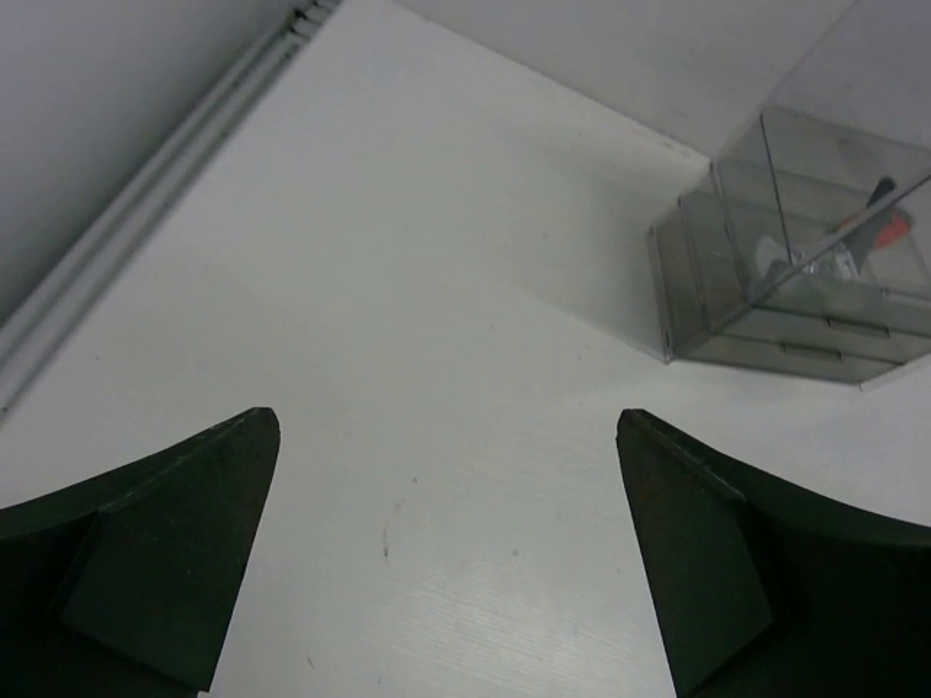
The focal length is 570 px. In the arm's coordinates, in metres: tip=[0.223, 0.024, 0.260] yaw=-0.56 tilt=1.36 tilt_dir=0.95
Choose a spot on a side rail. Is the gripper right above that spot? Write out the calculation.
Side rail: at (146, 189)
Spot straight below the gripper: (351, 557)
Offset right in the image ≈ -0.195 m
Offset up in the image ≈ 0.286 m
Image right, in the arm's axes = (cos(yaw), sin(yaw)) = (cos(-0.56), sin(-0.56)) = (0.847, -0.531)
Image up, in the arm's axes = (-sin(yaw), cos(yaw)) = (0.531, 0.847)
Move = offset right * image right + offset up * image up = -0.195 * (0.847, -0.531) + 0.286 * (0.531, 0.847) = (-0.013, 0.346) m
Goal = tip + move = (0.223, 0.024) + (-0.013, 0.346) = (0.210, 0.370) m
Distance to move = sqrt((-0.013)^2 + 0.346^2) = 0.346 m
Lined up (within 0.02 m)? 0.346 >= 0.02, so no
